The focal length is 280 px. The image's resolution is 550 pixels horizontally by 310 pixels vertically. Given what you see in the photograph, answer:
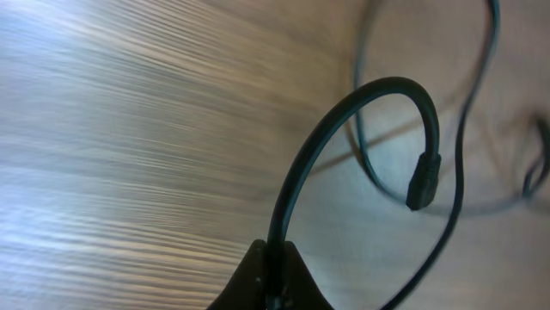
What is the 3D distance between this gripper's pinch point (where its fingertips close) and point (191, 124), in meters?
0.14

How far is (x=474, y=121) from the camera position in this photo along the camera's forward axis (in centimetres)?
27.9

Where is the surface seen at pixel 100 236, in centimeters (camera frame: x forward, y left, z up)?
(20.8, 13.2, -6.1)

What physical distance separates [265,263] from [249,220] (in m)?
0.16

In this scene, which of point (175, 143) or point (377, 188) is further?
point (377, 188)

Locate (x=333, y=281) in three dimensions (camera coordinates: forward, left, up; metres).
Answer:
(0.286, -0.060, -0.129)

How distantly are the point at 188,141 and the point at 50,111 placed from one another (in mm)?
88

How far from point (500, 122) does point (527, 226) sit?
163mm

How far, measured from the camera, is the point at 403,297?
0.32 metres

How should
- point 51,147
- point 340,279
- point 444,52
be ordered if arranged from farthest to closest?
1. point 340,279
2. point 444,52
3. point 51,147

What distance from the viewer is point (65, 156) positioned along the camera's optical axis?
0.613 ft

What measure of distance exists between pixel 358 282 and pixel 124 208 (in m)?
0.24

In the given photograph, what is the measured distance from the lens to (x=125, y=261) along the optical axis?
0.22 metres

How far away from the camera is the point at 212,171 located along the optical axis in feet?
0.71

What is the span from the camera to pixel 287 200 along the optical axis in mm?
100

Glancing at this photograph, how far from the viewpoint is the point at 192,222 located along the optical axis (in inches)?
8.89

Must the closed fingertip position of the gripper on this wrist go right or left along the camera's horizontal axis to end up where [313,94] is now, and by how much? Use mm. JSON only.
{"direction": "right", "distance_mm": 31}

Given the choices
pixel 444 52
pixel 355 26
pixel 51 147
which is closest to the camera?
pixel 51 147

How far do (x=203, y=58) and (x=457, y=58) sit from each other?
0.23 metres

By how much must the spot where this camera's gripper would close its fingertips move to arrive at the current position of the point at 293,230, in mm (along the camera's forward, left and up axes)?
(159, -17, -34)

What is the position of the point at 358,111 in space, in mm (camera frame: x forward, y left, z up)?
(239, -71, 38)

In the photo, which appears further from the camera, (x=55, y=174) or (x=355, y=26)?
(x=355, y=26)

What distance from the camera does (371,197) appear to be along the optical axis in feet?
0.88

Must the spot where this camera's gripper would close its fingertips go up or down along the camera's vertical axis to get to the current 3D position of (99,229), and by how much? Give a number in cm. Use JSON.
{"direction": "down", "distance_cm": 2.1}

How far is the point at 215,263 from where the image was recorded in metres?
0.24

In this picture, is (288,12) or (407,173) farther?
(407,173)

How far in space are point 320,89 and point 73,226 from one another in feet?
0.69
